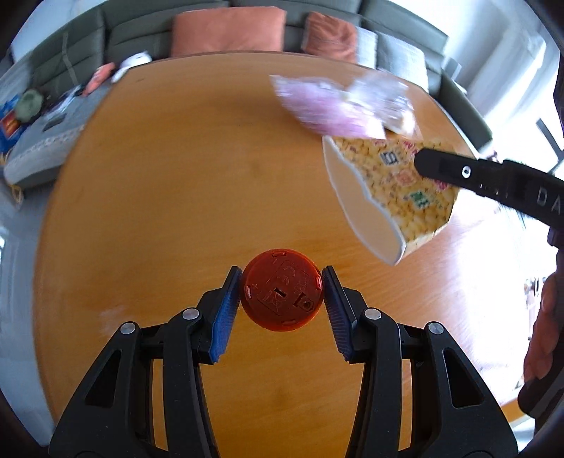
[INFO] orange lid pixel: (282, 290)
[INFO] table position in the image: (159, 197)
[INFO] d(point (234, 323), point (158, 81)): 397 mm
